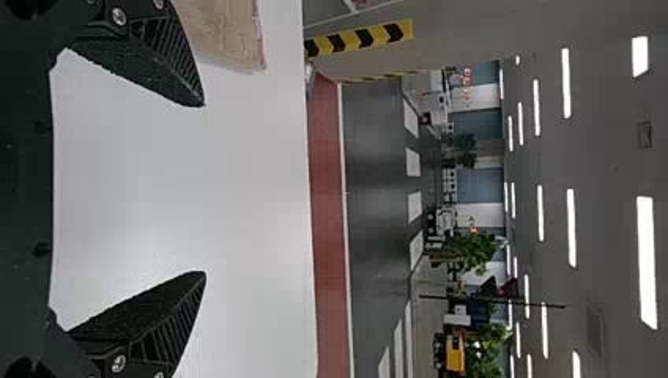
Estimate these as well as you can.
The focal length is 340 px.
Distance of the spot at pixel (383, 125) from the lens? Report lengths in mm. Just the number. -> 4960
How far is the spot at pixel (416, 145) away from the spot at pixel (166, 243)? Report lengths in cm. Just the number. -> 805.7
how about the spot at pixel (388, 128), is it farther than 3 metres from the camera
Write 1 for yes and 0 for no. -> 1
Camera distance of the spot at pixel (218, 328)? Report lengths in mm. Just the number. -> 375
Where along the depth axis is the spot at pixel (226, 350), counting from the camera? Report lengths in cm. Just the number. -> 38.5
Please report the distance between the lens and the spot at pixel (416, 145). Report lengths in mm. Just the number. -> 8055
